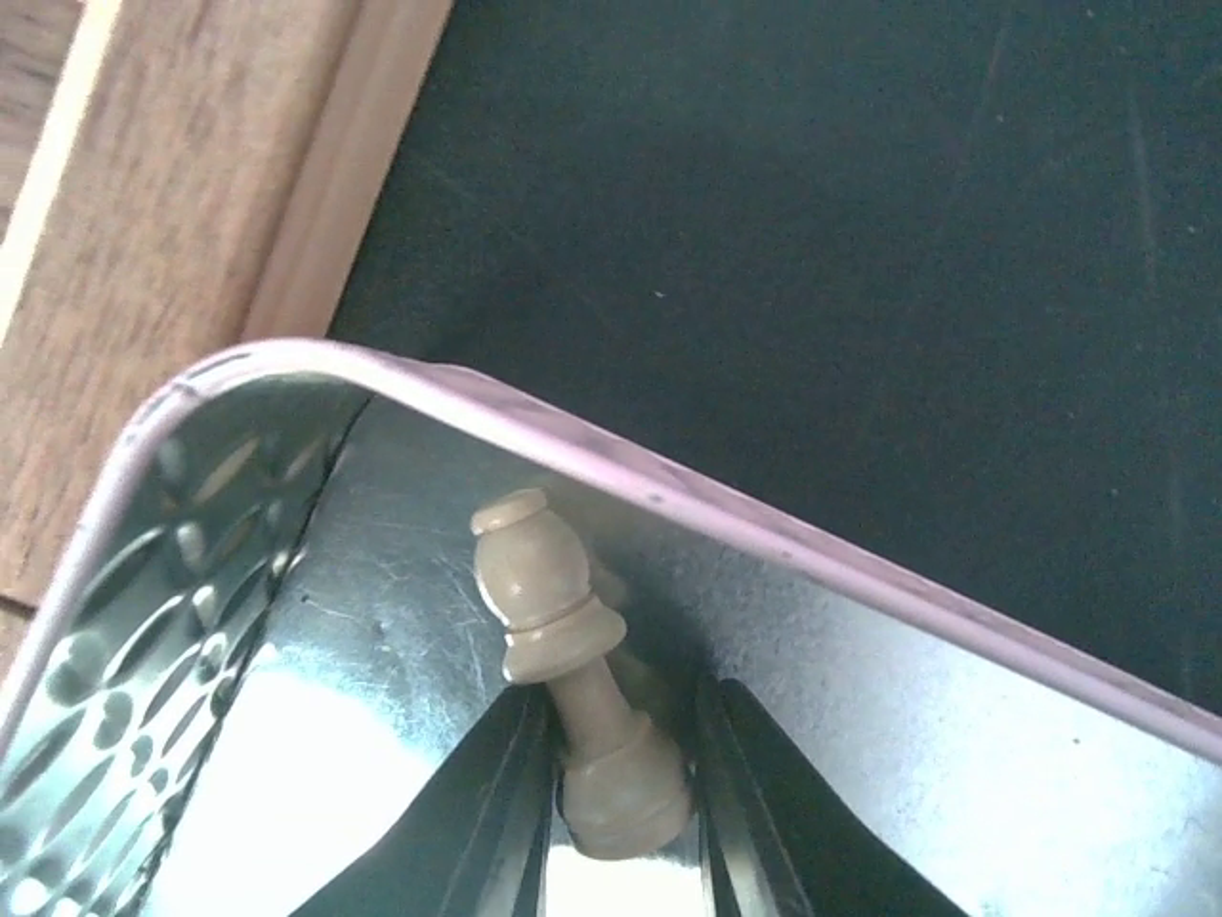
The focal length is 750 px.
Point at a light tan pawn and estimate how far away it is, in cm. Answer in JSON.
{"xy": [625, 797], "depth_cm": 8.6}
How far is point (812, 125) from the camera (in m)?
0.097
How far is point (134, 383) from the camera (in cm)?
7.4
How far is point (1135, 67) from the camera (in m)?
0.096
